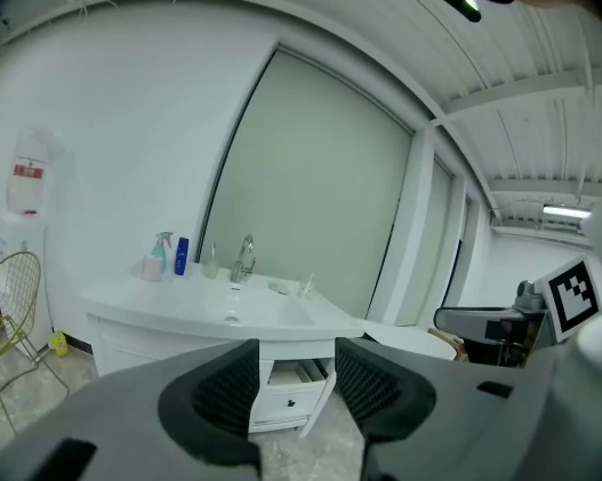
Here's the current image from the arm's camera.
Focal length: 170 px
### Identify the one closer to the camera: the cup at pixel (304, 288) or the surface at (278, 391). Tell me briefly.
The surface at (278, 391) is closer.

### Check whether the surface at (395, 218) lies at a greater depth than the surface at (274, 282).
Yes

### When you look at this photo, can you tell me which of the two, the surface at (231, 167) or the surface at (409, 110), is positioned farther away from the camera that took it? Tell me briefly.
The surface at (409, 110) sits farther back.

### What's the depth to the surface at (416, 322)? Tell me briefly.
75.5 inches or so.

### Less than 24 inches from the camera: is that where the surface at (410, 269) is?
No

